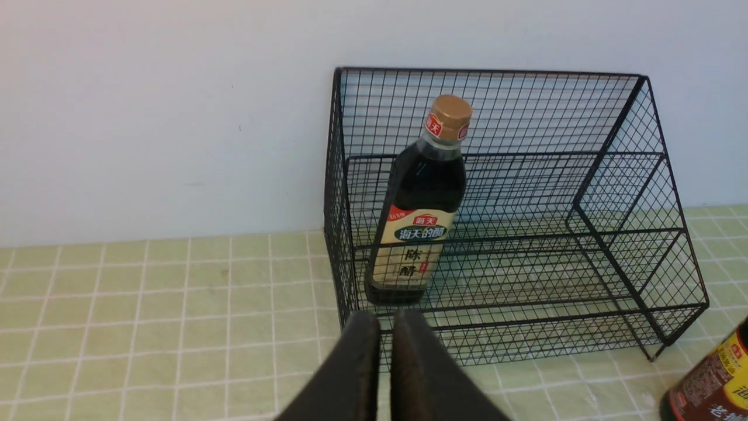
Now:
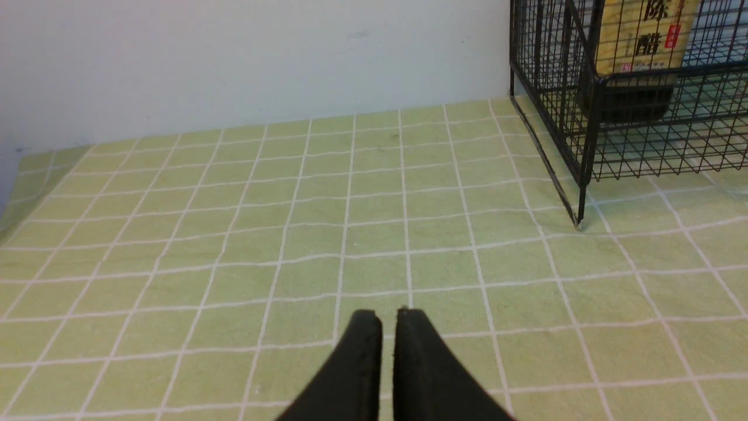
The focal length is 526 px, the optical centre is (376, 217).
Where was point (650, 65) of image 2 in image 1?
[408, 281]
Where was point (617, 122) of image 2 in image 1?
[387, 305]
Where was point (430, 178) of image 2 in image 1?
[250, 331]
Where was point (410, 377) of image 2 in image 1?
on the gripper
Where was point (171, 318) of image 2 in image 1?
out of view
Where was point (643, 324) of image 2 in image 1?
out of view
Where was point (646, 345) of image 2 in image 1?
out of view
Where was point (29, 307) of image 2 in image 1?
out of view
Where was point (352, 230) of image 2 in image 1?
[182, 393]
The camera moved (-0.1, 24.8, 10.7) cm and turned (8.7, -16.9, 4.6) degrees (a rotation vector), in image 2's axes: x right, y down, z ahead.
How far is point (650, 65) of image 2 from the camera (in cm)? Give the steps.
Match in image 1: (408, 281)
Lens distortion: small
With the camera's turn undone = (408, 281) rotated by (-8.7, 16.9, -4.6) degrees = (584, 362)
Shift in y = 362 − 65 = 297 px
Pixels from centre = 362 − 217 = 145 px
Depth = (focal length × move down − pixels from centre × move ahead) ÷ shift = (526 × 24.8 − 145 × 10.7) ÷ 297 = (13044.8 − 1551.5) ÷ 297 = 11493.3 ÷ 297 = 38.7 cm
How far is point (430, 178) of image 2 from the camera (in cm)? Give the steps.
Match in image 1: (250, 331)
Lens distortion: small
With the camera's turn undone = (250, 331) rotated by (-8.7, 16.9, -4.6) degrees = (419, 419)
Shift in y = 419 − 178 = 241 px
Pixels from centre = 419 − 217 = 202 px
Depth = (focal length × move down − pixels from centre × move ahead) ÷ shift = (526 × 24.8 − 202 × 10.7) ÷ 241 = (13044.8 − 2161.4) ÷ 241 = 10883.4 ÷ 241 = 45.2 cm
